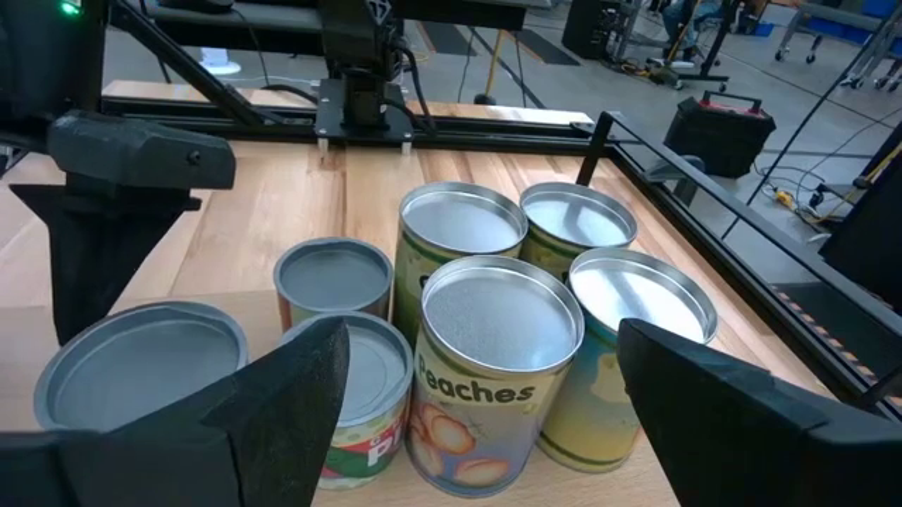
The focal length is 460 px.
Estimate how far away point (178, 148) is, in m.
0.17
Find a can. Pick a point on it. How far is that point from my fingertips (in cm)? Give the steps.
Where the fingertips would meet: pixel (491, 334), depth ≈ 10.9 cm
Can: pixel (499, 340), depth ≈ 17.8 cm
Forward = object depth − fingertip depth = 17.8 − 10.9 = 6.9 cm
Right of the fingertips ≈ 1.0 cm
Down from the fingertips ≈ 1.4 cm
Total distance = √(forward² + right² + down²) = √(6.9² + 1.0² + 1.4²) = 7.1 cm
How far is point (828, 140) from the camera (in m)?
3.30
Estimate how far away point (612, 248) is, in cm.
23.3
